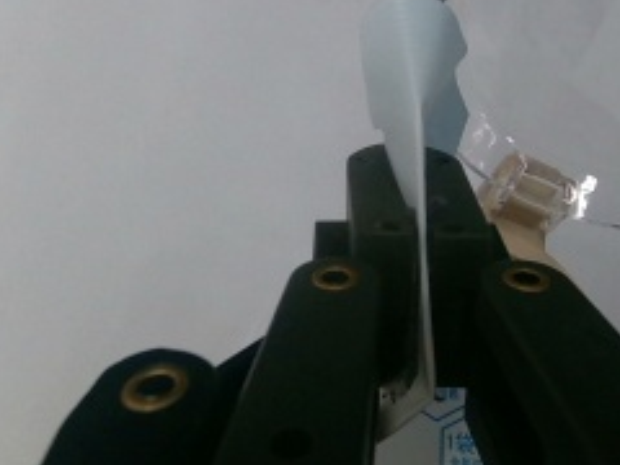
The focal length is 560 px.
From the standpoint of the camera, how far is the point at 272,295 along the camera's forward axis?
0.813 feet

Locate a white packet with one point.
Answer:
[409, 91]

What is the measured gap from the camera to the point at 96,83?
0.910 feet

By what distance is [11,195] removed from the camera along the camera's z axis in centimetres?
26.9

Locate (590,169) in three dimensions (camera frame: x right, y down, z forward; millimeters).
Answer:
(66, -15, 126)

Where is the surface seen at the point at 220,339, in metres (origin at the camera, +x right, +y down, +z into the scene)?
(-0.037, 0.045, 0.246)

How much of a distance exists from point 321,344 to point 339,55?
8.94 inches

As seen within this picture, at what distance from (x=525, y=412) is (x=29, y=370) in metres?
0.239

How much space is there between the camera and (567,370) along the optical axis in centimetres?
6.0

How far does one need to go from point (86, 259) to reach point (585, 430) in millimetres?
242

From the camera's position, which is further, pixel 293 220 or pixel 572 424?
pixel 293 220

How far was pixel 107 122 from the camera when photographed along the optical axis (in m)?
0.273

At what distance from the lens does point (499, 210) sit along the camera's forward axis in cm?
14.1

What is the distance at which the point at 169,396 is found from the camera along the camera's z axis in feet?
0.209

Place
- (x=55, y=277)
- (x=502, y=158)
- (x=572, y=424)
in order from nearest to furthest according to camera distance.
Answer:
(x=572, y=424), (x=502, y=158), (x=55, y=277)

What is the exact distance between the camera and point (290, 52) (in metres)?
0.272

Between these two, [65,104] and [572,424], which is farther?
[65,104]

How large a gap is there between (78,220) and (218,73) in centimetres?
9.4
